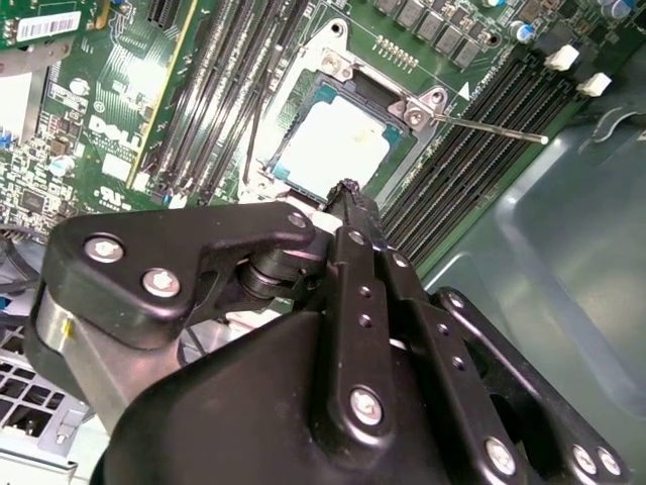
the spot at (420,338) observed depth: 3.7 in.
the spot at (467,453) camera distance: 2.6 in.
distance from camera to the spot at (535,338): 6.4 in.
